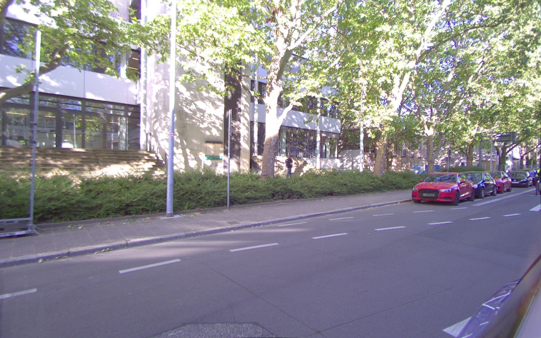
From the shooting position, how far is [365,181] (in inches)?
609

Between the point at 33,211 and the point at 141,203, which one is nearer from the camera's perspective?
the point at 33,211

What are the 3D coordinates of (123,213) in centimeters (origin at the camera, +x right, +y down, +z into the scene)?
(-385, 122, 750)

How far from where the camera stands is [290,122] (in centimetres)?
2917

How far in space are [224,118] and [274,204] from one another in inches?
388

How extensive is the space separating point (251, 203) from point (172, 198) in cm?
285

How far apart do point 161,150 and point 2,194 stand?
414 inches

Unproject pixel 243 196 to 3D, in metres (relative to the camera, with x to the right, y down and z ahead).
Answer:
(-0.83, 1.04, 9.96)

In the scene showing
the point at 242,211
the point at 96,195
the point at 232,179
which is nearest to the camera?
the point at 96,195

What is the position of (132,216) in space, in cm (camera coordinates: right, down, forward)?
(-361, 130, 750)

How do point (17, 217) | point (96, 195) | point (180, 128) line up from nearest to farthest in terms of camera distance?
point (17, 217)
point (96, 195)
point (180, 128)

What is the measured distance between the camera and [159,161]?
16.5 metres

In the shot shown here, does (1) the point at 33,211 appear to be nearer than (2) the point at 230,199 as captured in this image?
Yes

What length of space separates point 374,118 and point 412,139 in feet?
120

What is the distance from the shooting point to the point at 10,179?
702 cm

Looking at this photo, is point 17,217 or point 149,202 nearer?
point 17,217

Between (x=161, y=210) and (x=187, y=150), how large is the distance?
926 centimetres

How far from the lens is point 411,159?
175 feet

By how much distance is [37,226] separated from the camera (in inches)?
243

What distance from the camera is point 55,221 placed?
6.50m

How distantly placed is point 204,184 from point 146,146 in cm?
917

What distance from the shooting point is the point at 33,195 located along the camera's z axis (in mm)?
5888

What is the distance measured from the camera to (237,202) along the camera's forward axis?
9.75m
